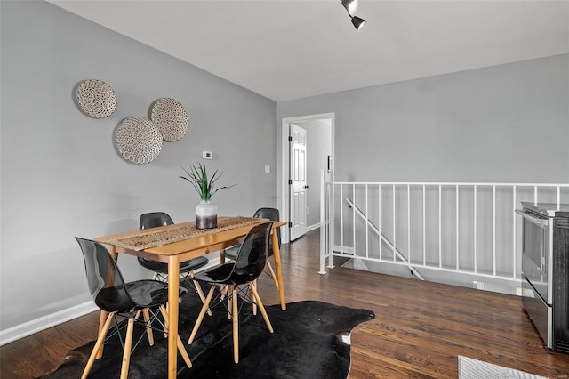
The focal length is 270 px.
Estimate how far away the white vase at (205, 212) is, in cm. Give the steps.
Edges: (205, 199), (205, 229)
Actual size ~ 23.2 cm
Size in the image = 229 - 199 = 30 px
Distance = focal length * actual size / size in the image = 270 * 23.2 / 30 = 208.8 cm
